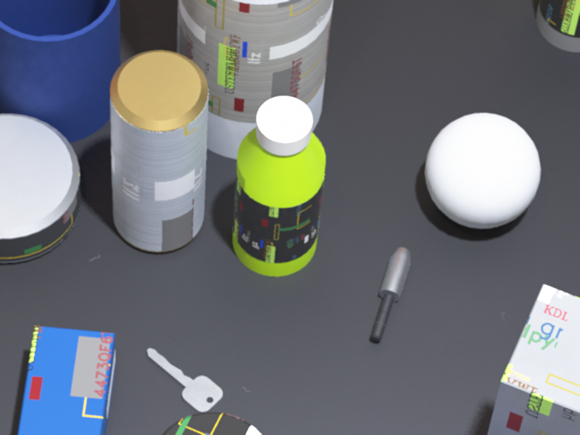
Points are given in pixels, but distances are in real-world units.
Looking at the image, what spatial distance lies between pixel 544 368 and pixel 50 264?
342 mm

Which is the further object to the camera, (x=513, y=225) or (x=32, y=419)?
(x=513, y=225)

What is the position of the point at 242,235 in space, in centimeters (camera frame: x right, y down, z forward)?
(-2.7, 1.1, 143.4)

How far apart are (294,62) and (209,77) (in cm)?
5.2

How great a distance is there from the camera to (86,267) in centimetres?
145.1

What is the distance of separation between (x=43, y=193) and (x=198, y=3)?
0.479 ft

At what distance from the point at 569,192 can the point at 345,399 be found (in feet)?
0.641

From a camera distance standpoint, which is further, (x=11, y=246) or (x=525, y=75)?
(x=525, y=75)

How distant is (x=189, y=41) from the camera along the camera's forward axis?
1.427 m

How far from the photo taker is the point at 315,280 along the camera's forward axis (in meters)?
1.454

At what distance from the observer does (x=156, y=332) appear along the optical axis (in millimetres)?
1431

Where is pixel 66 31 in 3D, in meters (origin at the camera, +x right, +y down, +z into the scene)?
(-0.136, -0.113, 1.527)

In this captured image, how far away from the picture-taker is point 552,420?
1.243 meters

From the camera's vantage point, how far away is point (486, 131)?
56.45 inches

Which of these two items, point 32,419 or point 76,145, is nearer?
point 32,419

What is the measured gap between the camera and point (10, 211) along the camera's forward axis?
142.7 centimetres

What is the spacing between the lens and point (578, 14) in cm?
151.6
